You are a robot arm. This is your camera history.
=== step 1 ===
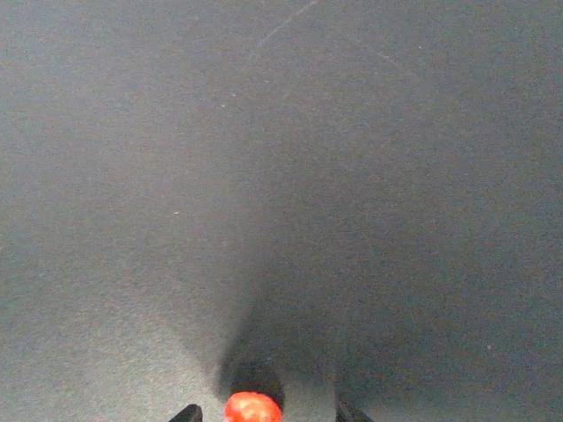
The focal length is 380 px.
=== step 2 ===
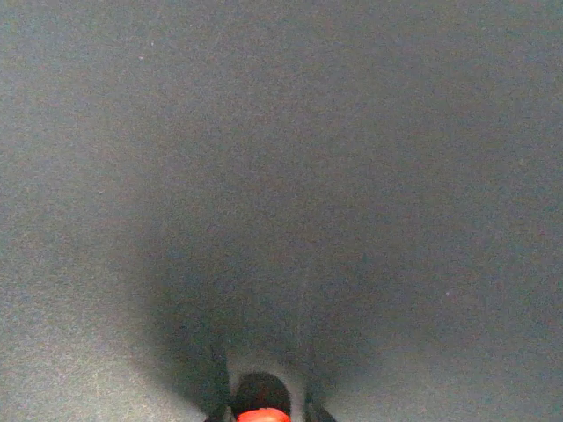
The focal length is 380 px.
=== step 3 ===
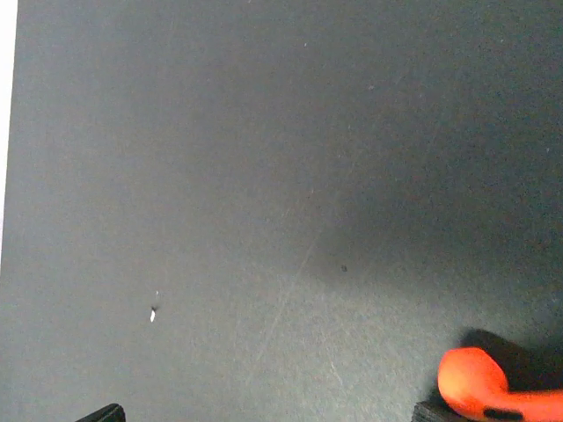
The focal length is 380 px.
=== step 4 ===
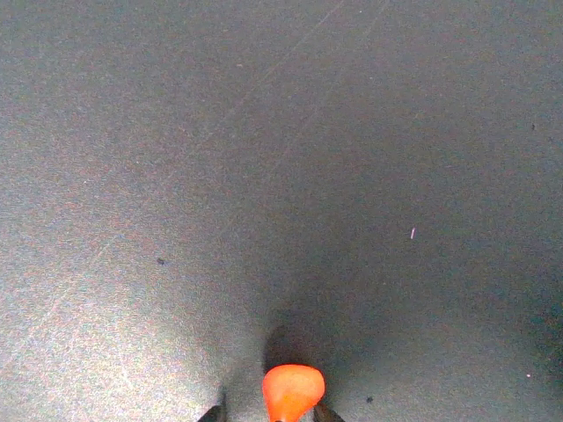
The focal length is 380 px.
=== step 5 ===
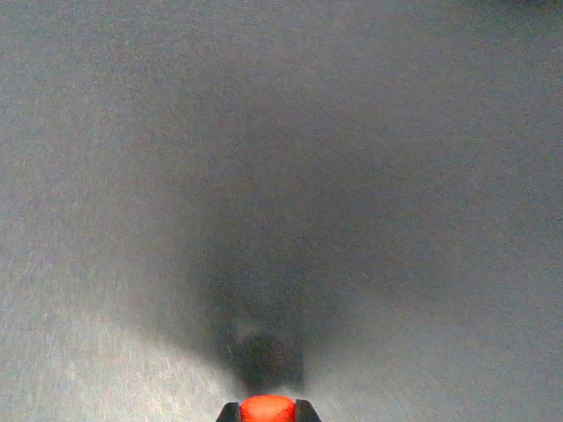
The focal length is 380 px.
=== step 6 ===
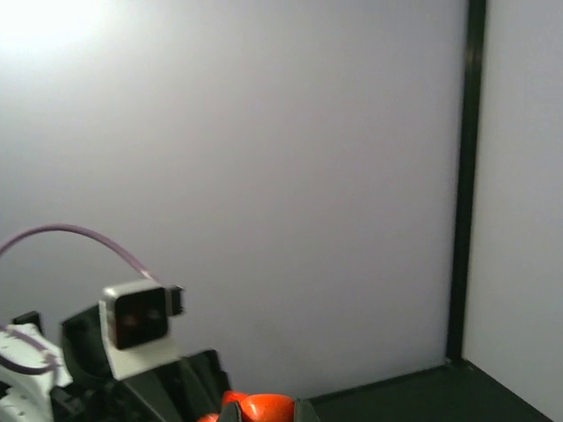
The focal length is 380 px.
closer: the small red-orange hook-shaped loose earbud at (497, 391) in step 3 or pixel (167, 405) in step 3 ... small red-orange hook-shaped loose earbud at (497, 391) in step 3
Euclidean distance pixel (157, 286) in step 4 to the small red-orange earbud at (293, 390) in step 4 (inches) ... 1.8
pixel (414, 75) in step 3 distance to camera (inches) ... 4.5
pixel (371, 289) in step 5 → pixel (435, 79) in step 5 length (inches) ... 2.5
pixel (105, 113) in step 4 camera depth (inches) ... 4.1
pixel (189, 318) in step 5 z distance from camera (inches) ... 4.4
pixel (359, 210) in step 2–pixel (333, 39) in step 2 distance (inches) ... 1.9
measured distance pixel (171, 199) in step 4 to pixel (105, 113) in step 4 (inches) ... 1.2
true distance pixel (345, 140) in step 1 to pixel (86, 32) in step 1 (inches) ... 4.0
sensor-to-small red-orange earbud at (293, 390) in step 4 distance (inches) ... 3.9
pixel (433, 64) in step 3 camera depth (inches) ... 4.4
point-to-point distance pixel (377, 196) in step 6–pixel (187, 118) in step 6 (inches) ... 16.6
